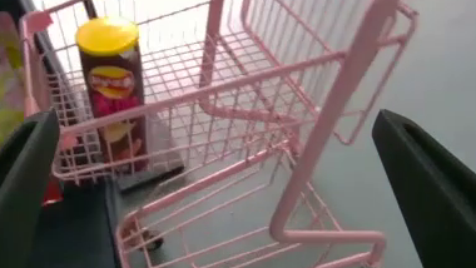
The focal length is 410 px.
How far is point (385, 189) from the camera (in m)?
1.204
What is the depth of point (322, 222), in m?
1.142
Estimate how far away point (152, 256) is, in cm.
111.5
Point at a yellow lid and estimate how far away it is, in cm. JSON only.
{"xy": [107, 35], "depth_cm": 44.2}
